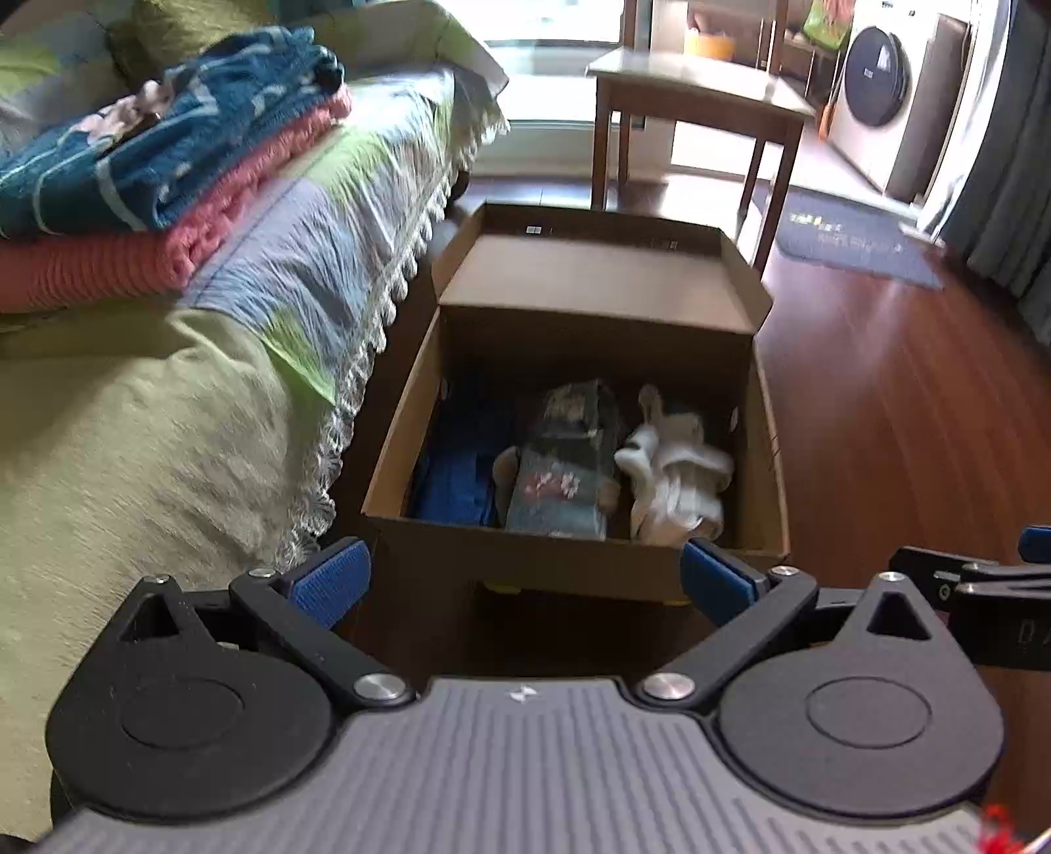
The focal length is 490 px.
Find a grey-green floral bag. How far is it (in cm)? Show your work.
Location: (565, 467)
Opposite edges: (523, 447), (616, 469)
Size in the image = √((616 - 523)² + (469 - 447)²) = 96 px
Actual size ≈ 9.0 cm
Distance = focal length · actual size / size in the image = 490 · 9.0 / 96 = 45.9 cm
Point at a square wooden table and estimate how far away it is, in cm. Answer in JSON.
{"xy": [697, 99], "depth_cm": 68.2}
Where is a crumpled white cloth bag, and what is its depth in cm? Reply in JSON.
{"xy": [677, 473], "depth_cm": 44.6}
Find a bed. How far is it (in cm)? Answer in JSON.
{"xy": [165, 421], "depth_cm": 28.9}
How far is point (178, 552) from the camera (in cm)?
28.2
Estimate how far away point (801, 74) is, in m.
2.030
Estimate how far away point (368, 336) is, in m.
0.610
